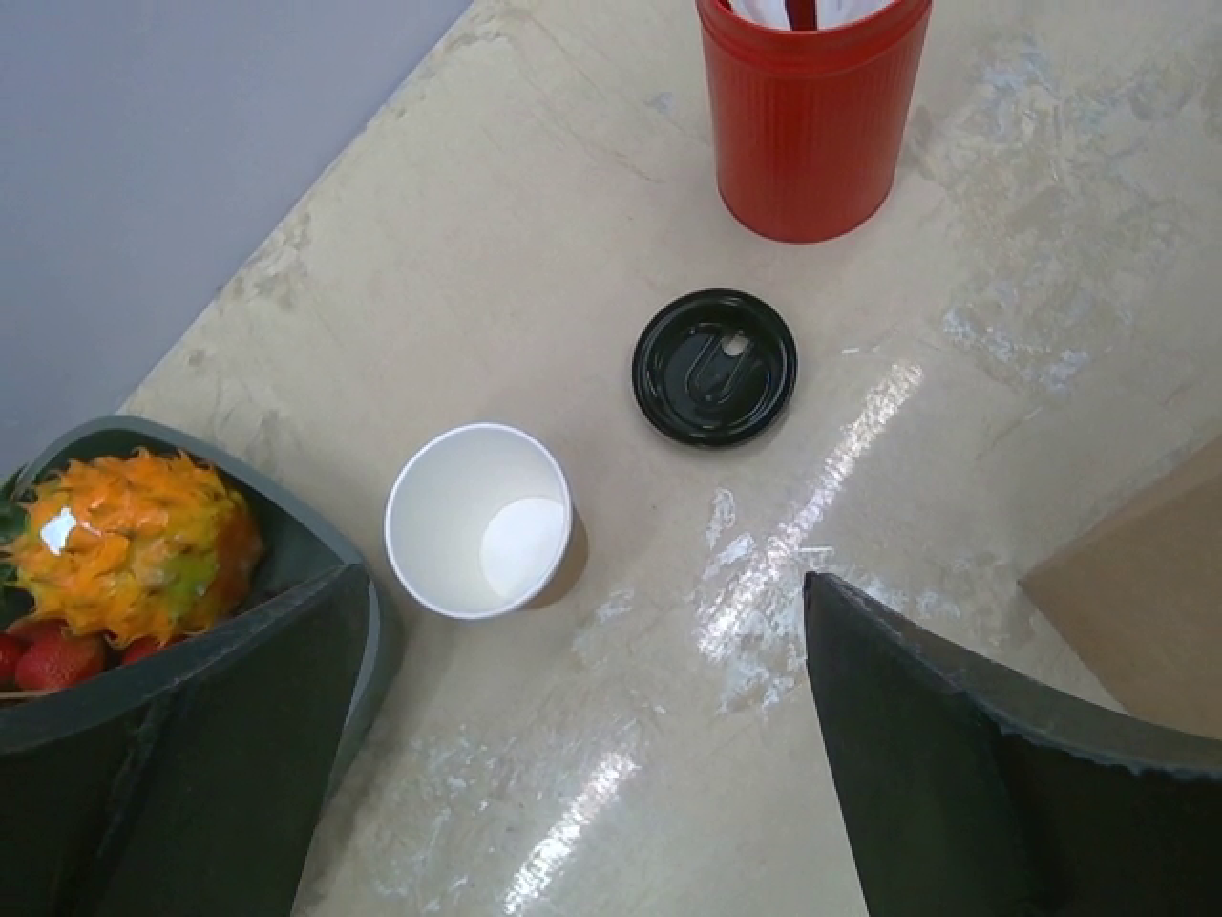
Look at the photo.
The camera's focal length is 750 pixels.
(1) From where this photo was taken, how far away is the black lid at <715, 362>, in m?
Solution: 0.420m or so.
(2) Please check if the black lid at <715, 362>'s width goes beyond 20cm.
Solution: No
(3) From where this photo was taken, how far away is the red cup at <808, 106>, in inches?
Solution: Roughly 13.1in from the viewpoint.
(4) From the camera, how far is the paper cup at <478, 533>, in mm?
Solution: About 412mm from the camera.
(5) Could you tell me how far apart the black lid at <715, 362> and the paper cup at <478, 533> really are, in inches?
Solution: Somewhere around 6.4in.
